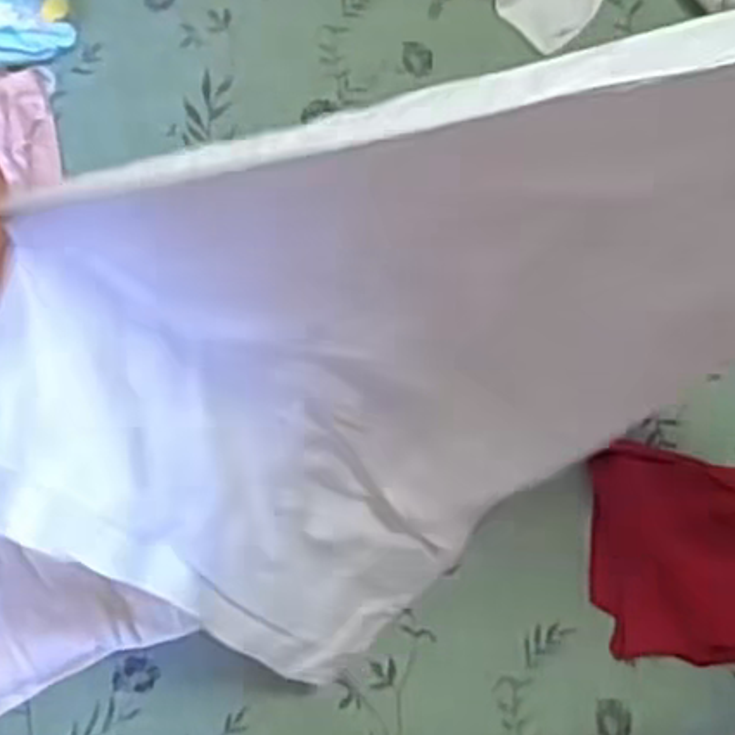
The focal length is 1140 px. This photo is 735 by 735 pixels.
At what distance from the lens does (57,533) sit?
0.629 m

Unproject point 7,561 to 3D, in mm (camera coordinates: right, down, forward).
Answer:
(-279, 151, 853)

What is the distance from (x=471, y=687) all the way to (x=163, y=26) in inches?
27.19

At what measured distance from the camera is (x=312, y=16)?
44.70 inches

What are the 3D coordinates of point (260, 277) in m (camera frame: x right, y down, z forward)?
(-0.055, -0.044, 0.569)

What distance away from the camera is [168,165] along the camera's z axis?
0.464m

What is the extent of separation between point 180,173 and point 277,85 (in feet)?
2.242

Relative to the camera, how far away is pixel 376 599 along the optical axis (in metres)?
0.849

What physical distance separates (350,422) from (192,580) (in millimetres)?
152

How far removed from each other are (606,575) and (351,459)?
0.369 metres

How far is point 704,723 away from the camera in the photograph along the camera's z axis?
0.978m

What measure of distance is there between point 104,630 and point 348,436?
318mm

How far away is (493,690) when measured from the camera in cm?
95.9

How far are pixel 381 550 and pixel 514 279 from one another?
12.41 inches

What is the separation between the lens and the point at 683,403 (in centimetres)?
105.8

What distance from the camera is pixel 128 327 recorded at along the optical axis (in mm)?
594

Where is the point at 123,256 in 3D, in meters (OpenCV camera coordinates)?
(-0.117, -0.052, 0.539)

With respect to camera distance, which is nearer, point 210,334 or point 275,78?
point 210,334

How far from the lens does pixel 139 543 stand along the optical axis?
69.8 centimetres
